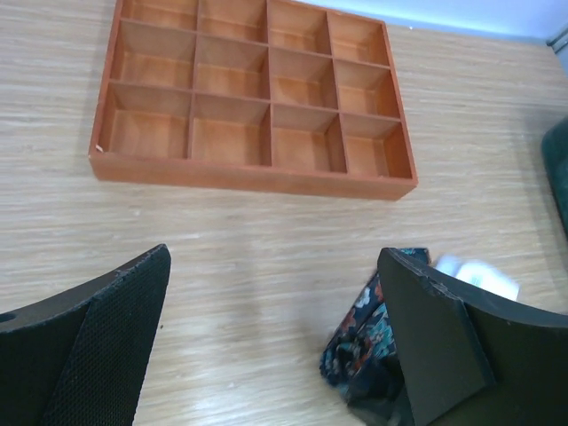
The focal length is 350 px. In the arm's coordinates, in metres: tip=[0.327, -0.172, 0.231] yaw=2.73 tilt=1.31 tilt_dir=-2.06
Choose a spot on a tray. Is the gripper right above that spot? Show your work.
Tray: pixel (314, 93)
Spot straight below the gripper: (221, 321)
Offset right in the image ~ 0.102 m
Offset up in the image ~ 0.294 m
Image right, in the arm's axes = (cos(yaw), sin(yaw)) = (cos(2.73), sin(2.73)) = (-0.916, 0.400)
Image up, in the arm's axes = (-sin(yaw), cos(yaw)) = (-0.400, -0.916)
Move = offset right * image right + offset up * image up = 0.102 * (-0.916, 0.400) + 0.294 * (-0.400, -0.916) = (-0.211, -0.229) m
New position = tip + move = (0.327, -0.172) + (-0.211, -0.229) = (0.116, -0.401) m
Distance to move = sqrt((-0.211)**2 + (-0.229)**2) = 0.311 m
Lined up (within 0.02 m)? 0.311 >= 0.02, so no
